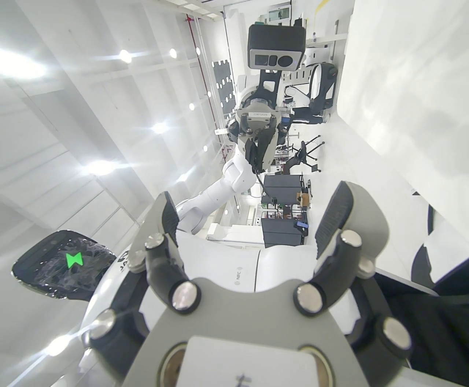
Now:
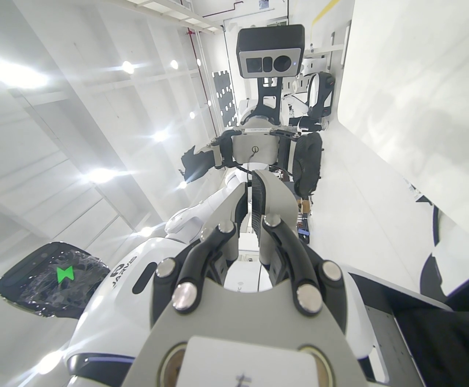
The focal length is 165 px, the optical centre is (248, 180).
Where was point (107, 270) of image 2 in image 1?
[114, 257]
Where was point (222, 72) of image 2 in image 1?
[223, 61]
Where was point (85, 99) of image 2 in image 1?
[83, 90]
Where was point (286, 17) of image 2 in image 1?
[289, 2]
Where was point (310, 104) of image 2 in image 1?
[312, 96]
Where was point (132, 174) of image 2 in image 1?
[133, 167]
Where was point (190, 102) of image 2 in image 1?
[190, 92]
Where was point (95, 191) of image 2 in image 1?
[96, 183]
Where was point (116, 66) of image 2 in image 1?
[113, 55]
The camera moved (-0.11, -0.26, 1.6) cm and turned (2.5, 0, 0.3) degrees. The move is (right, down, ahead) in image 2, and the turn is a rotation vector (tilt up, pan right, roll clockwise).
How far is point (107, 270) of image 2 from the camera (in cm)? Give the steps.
Match in image 1: (114, 257)
Lens distortion: small
With the camera's turn undone = (114, 257) rotated by (-2.5, 0, -0.3) degrees = (112, 267)
Parallax in x = 112 - 107 = 5 px, too small to triangulate
Depth by eye ≈ 51.3 cm
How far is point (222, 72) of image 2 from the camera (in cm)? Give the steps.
Match in image 1: (223, 61)
Lens distortion: small
With the camera's turn undone = (223, 61) rotated by (-2.5, 0, -0.3) degrees = (223, 72)
Parallax in x = 223 - 222 = 1 px, too small to triangulate
Depth by eye ≈ 604.6 cm
